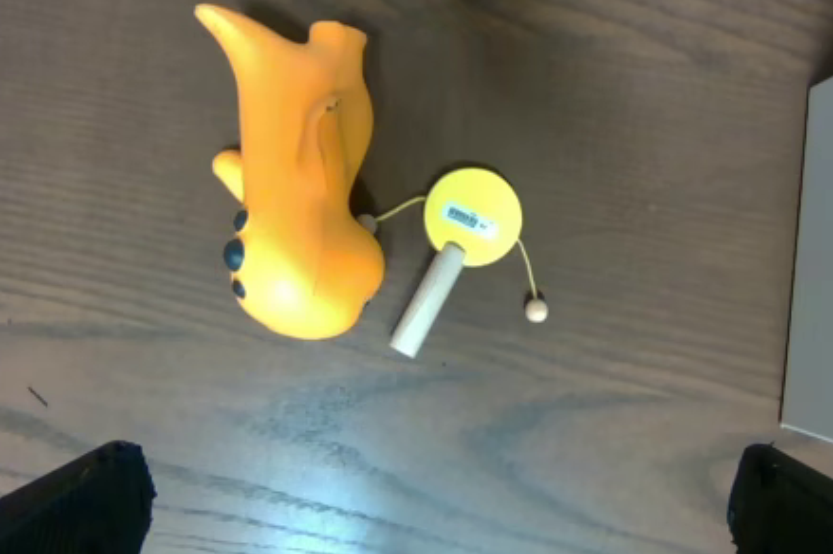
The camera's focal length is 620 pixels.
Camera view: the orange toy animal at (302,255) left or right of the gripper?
Left.

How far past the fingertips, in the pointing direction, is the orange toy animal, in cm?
15.6 cm.

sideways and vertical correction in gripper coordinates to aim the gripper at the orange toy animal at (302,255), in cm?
5.2 cm to the left, 3.7 cm down.

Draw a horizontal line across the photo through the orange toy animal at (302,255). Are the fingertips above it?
No.

